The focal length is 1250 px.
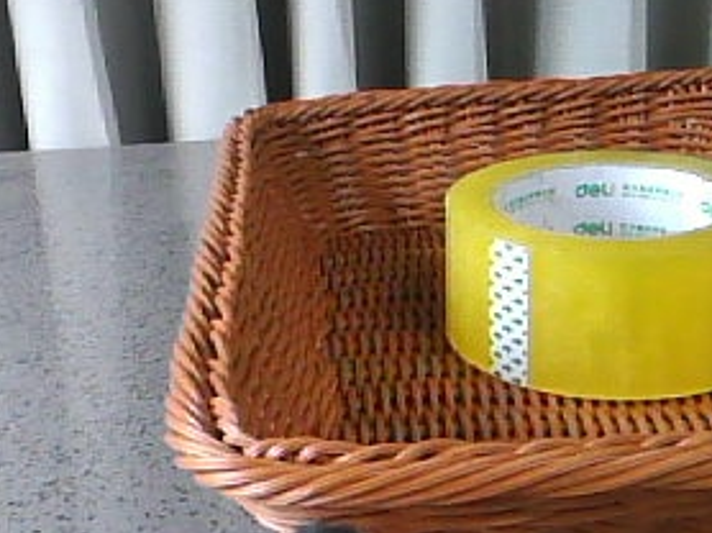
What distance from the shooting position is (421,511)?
0.883 feet

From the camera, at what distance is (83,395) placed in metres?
0.456

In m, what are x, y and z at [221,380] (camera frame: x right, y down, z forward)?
(-0.034, 0.028, 0.311)

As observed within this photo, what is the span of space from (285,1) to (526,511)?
0.546m

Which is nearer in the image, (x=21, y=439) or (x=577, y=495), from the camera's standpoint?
(x=577, y=495)

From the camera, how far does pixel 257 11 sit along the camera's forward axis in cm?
76.5

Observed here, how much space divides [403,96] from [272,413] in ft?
0.802

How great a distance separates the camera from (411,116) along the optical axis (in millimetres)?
553

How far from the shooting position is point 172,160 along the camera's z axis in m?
0.733

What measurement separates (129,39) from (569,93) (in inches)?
12.90

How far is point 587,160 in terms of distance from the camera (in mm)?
467

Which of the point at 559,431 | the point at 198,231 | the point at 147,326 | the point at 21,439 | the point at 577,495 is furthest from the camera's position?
the point at 198,231

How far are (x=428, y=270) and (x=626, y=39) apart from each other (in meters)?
0.301

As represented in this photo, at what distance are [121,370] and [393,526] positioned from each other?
222 mm

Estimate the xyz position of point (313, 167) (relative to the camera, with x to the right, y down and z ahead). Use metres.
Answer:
(-0.019, -0.043, 0.551)

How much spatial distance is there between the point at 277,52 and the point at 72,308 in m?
0.295

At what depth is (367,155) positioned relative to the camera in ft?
1.824

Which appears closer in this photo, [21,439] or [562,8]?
[21,439]

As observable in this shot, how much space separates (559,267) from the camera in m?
0.391

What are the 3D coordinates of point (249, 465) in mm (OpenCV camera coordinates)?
(-23, 44, 274)

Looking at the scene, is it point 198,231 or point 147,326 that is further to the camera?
point 198,231

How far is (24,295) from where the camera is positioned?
0.552 metres

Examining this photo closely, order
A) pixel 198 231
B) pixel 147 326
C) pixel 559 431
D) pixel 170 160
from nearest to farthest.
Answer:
1. pixel 559 431
2. pixel 147 326
3. pixel 198 231
4. pixel 170 160
